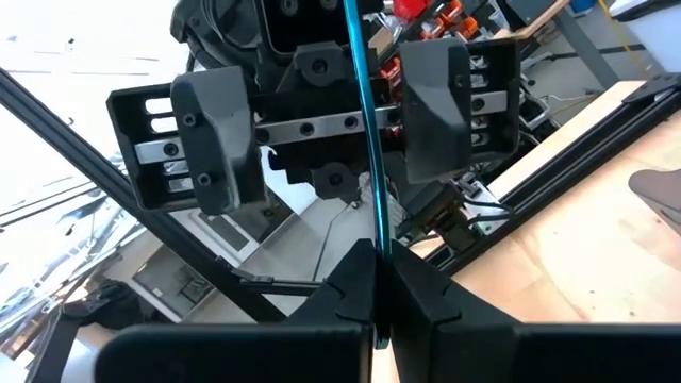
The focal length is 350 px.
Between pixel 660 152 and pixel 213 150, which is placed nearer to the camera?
pixel 213 150

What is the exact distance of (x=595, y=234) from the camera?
0.416 meters

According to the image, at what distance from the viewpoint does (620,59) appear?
230.0cm

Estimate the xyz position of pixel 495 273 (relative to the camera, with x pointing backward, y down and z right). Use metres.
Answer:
(-0.500, 0.117, 0.224)

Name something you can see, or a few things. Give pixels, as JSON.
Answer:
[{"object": "thin blue rod", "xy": [368, 116]}]

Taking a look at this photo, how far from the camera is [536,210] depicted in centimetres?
52.6

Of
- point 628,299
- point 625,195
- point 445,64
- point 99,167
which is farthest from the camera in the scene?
point 99,167

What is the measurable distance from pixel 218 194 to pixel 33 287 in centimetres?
541.1

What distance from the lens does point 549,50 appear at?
340.6 centimetres

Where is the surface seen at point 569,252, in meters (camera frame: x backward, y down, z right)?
(-0.425, 0.073, 0.284)

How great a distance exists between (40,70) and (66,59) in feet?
0.692

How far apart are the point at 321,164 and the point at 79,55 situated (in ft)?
12.426

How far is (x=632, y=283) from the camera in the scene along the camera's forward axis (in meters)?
0.339

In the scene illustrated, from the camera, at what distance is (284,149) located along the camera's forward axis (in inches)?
6.46

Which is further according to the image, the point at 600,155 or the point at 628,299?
the point at 600,155

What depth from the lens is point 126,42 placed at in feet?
10.559

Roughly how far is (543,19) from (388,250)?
6.965 ft

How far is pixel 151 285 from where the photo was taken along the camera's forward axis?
494.7cm
